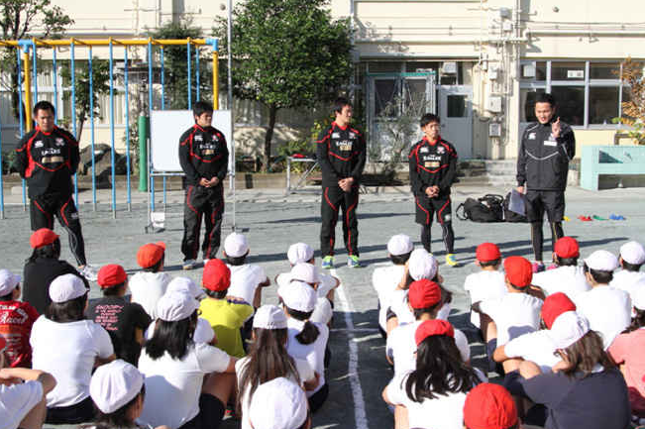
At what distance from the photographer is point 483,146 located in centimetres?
1950

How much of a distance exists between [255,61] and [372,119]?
12.1ft

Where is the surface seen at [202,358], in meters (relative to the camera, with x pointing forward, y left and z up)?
(3.58, 0.63, -0.75)

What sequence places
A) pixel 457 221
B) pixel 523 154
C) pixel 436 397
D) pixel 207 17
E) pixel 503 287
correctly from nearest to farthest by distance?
pixel 436 397, pixel 503 287, pixel 523 154, pixel 457 221, pixel 207 17

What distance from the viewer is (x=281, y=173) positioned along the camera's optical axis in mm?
17179

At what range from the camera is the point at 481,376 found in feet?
11.0

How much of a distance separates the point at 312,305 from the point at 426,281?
67 cm

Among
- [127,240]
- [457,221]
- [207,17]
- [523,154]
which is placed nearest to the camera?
[523,154]

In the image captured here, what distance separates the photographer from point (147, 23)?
743 inches

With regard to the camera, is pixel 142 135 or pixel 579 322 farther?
pixel 142 135

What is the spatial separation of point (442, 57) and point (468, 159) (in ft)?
9.65

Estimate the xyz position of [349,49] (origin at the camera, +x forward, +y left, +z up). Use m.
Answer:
(17.46, -0.68, 4.23)

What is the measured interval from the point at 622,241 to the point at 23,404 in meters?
8.44

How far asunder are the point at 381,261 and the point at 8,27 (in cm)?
1230

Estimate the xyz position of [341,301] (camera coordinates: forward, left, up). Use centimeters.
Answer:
(667, -18, -85)

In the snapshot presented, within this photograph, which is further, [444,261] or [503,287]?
[444,261]

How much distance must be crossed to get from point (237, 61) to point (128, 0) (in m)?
3.93

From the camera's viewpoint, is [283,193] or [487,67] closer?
[283,193]

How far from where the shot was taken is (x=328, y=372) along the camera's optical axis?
4.82 m

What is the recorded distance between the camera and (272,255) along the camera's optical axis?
8.77 m

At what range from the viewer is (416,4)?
1907 cm

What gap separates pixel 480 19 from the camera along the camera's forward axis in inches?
751

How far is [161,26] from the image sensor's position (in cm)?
1860
